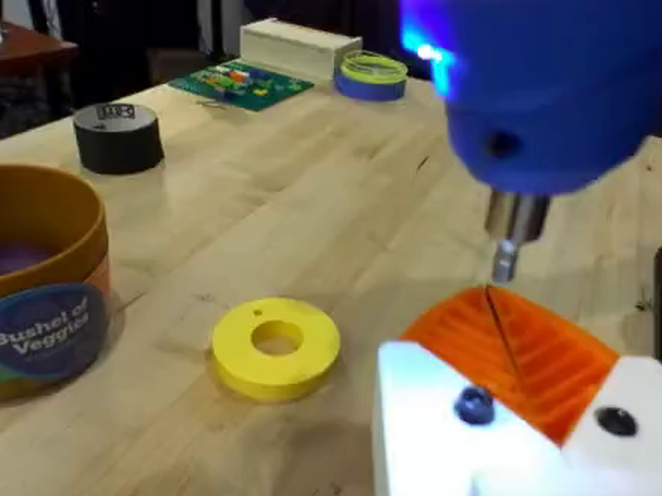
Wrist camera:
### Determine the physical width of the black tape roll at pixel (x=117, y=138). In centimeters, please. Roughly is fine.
approx. 8 centimeters

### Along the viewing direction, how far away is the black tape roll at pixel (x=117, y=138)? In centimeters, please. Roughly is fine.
approx. 57 centimeters

